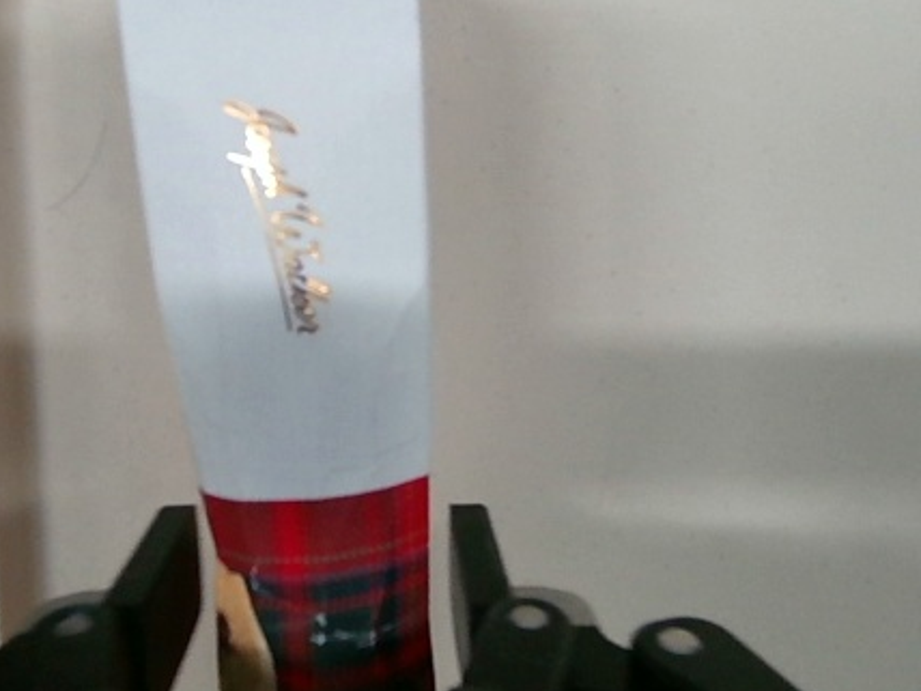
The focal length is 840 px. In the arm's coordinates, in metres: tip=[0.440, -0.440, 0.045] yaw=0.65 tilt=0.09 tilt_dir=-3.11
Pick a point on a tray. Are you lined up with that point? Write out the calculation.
Tray: pixel (745, 93)
Going straight down, the gripper lands at: (315, 532)
Gap right in the image: about 0.094 m
Gap up in the image: about 0.087 m
Image right, in the arm's axes = (cos(yaw), sin(yaw)) = (cos(0.65), sin(0.65)) = (0.796, 0.605)
Image up, in the arm's axes = (-sin(yaw), cos(yaw)) = (-0.605, 0.796)
Move = gap right * image right + gap up * image up = 0.094 * (0.796, 0.605) + 0.087 * (-0.605, 0.796) = (0.022, 0.126) m
New position = tip + move = (0.440, -0.440) + (0.022, 0.126) = (0.462, -0.314) m
Distance to move = sqrt(0.022^2 + 0.126^2) = 0.128 m
Lined up (within 0.02 m)? 0.128 >= 0.02, so no
